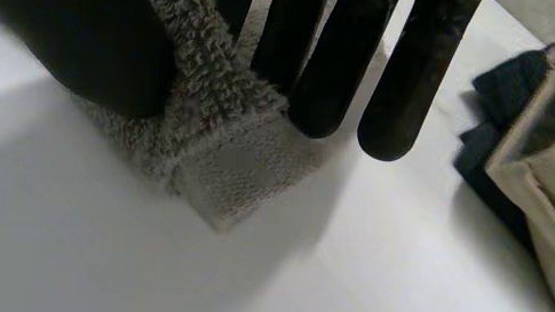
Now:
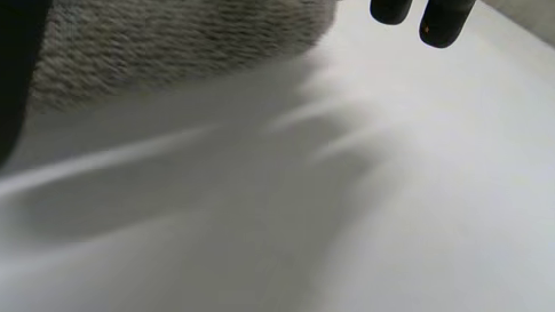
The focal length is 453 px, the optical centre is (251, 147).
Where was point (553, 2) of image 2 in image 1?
out of view
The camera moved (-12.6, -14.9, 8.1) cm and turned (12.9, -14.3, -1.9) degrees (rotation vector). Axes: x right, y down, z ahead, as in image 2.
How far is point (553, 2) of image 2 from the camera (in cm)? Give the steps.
Same point in image 1: out of view, so can't triangulate
Depth ≈ 53.2 cm
